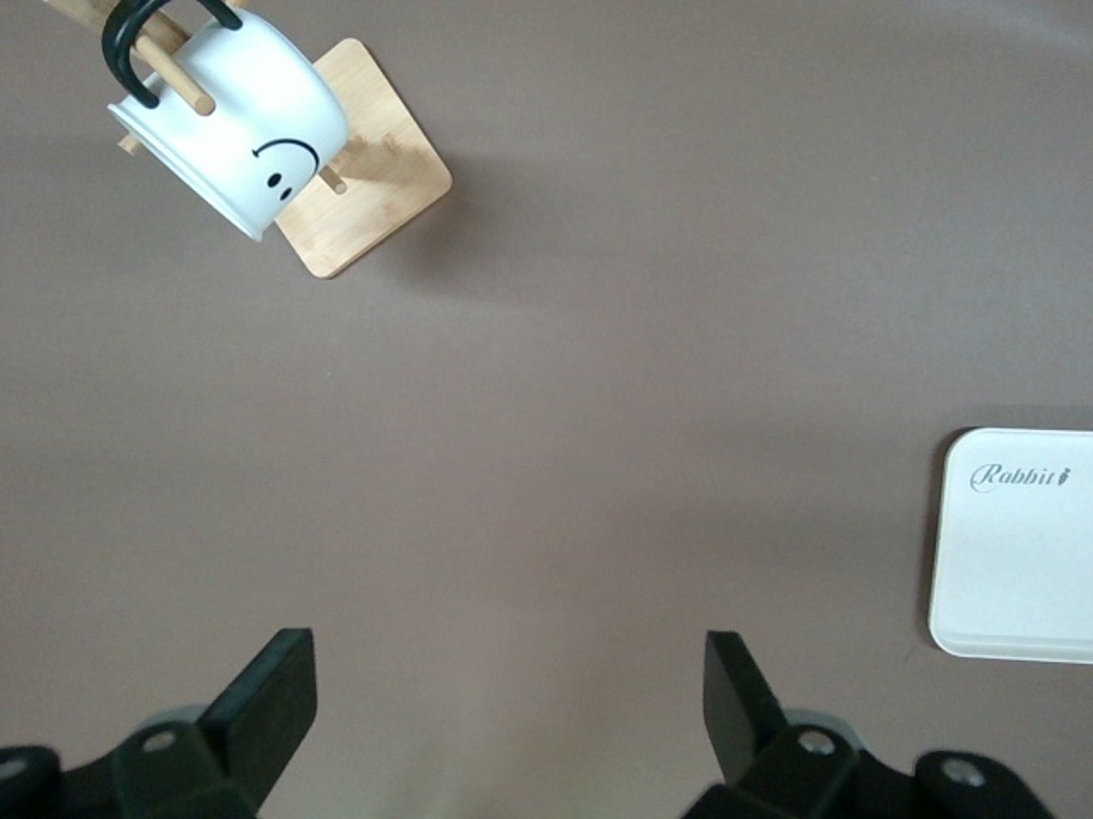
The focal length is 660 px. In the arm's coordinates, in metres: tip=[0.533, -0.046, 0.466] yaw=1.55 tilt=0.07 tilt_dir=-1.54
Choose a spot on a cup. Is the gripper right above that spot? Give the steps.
Cup: at (279, 123)
Where the gripper would land: (574, 436)
Offset right in the image ~ -0.143 m
Offset up in the image ~ 0.203 m
Image right, in the arm's axes = (cos(yaw), sin(yaw)) = (cos(1.55), sin(1.55)) = (0.021, 1.000)
Image up, in the arm's axes = (-sin(yaw), cos(yaw)) = (-1.000, 0.021)
Move = offset right * image right + offset up * image up = -0.143 * (0.021, 1.000) + 0.203 * (-1.000, 0.021) = (-0.206, -0.139) m
Target = tip + move = (0.533, -0.046) + (-0.206, -0.139) = (0.327, -0.185) m
Distance to move = sqrt((-0.206)**2 + (-0.139)**2) = 0.249 m
Lined up (within 0.02 m)? 0.249 >= 0.02, so no
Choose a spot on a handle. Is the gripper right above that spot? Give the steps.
Handle: at (115, 43)
Where the gripper would land: (574, 436)
Offset right in the image ~ -0.196 m
Offset up in the image ~ 0.225 m
Image right, in the arm's axes = (cos(yaw), sin(yaw)) = (cos(1.55), sin(1.55)) = (0.021, 1.000)
Image up, in the arm's axes = (-sin(yaw), cos(yaw)) = (-1.000, 0.021)
Move = offset right * image right + offset up * image up = -0.196 * (0.021, 1.000) + 0.225 * (-1.000, 0.021) = (-0.229, -0.191) m
Target = tip + move = (0.533, -0.046) + (-0.229, -0.191) = (0.304, -0.237) m
Distance to move = sqrt((-0.229)**2 + (-0.191)**2) = 0.298 m
Lined up (within 0.02 m)? 0.298 >= 0.02, so no
